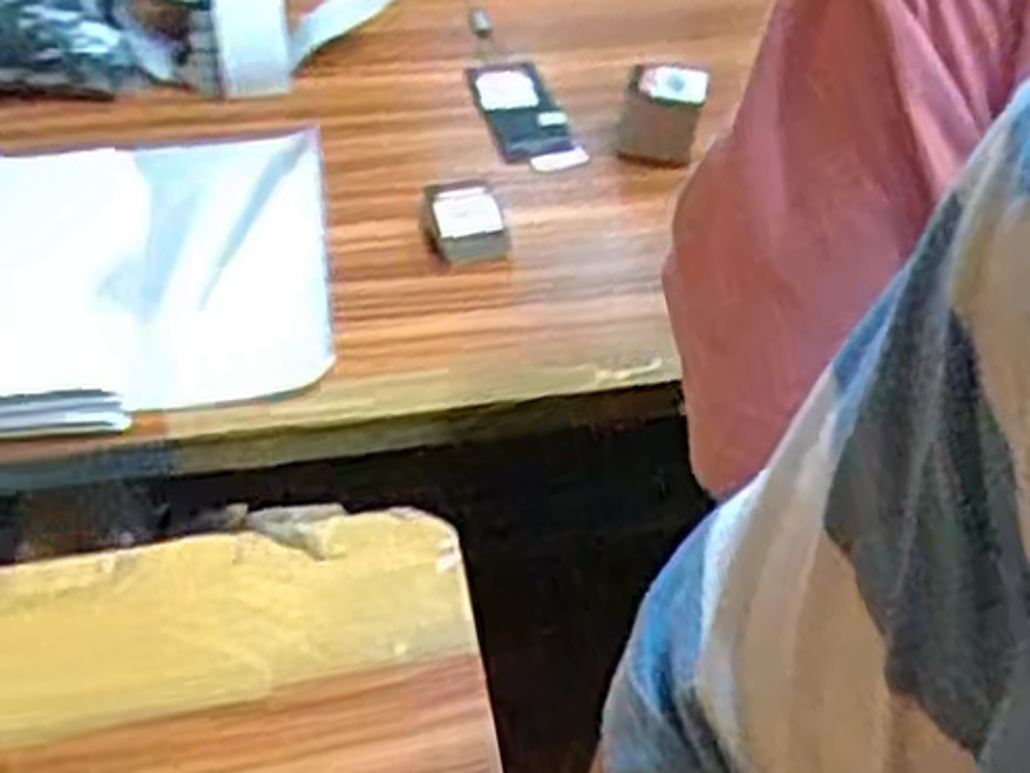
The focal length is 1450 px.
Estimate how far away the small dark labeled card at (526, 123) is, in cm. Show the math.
Endpoints: (497, 63), (553, 171)
Actual span: about 8.7 cm
Span in the image = sqrt((553 - 497)^2 + (171 - 63)^2) = 122 px
Depth = focal length * actual span / span in the image = 1450 * 8.7 / 122 = 103.4 cm
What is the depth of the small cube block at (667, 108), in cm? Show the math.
Endpoints: (674, 64), (648, 164)
Actual span: about 7.0 cm
Span in the image = sqrt((674 - 648)^2 + (164 - 64)^2) = 103 px
Depth = focal length * actual span / span in the image = 1450 * 7.0 / 103 = 98.5 cm
